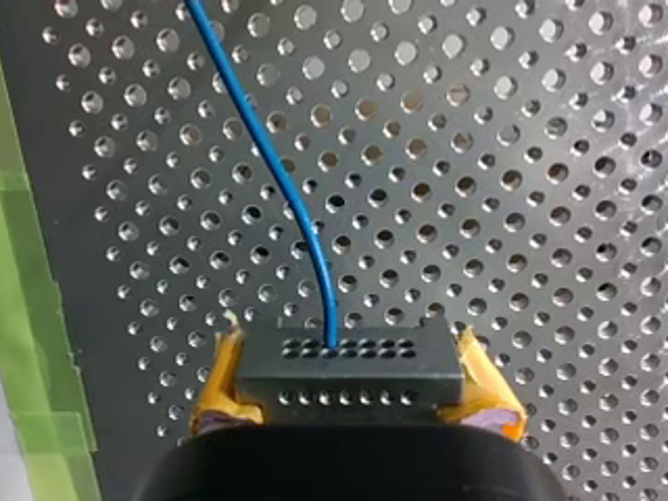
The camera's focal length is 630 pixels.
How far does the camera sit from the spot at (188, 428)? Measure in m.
approximately 0.337m
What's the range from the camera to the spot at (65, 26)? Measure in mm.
approximately 275mm
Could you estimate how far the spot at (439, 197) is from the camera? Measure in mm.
approximately 289mm
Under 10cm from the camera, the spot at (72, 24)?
no
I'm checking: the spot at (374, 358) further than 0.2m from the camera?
no
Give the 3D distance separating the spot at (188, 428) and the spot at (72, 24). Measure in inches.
approximately 8.1in
